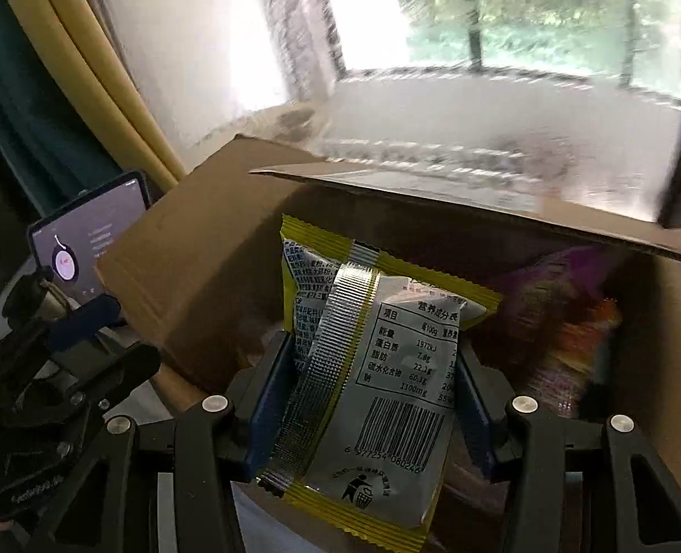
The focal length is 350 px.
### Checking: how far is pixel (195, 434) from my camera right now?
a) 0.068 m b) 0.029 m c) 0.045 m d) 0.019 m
a) 0.068 m

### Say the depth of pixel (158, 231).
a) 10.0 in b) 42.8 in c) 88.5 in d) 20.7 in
a) 10.0 in

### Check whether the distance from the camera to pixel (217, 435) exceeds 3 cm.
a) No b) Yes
b) Yes

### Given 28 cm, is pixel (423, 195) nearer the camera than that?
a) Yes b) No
a) Yes

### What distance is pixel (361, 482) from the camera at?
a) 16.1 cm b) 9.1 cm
b) 9.1 cm

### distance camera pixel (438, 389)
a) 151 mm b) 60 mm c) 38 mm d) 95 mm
d) 95 mm

